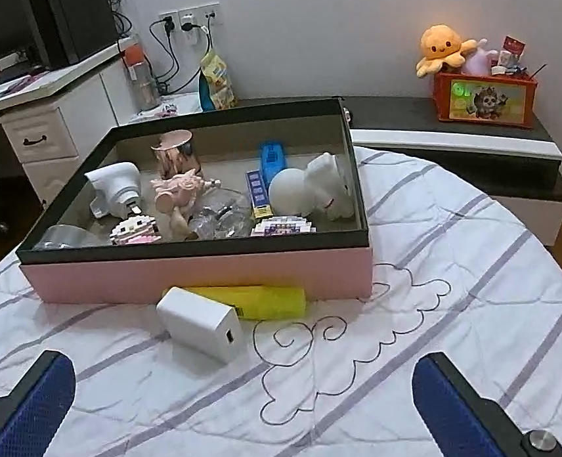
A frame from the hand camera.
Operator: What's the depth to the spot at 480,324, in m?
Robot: 0.244 m.
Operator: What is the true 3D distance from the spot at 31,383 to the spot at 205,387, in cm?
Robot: 17.1 cm.
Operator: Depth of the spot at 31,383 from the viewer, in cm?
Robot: 8.0 cm.
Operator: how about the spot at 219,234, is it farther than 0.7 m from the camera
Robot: No.
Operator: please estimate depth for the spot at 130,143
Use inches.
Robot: 18.3 in.
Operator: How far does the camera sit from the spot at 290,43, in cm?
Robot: 132.1 cm.
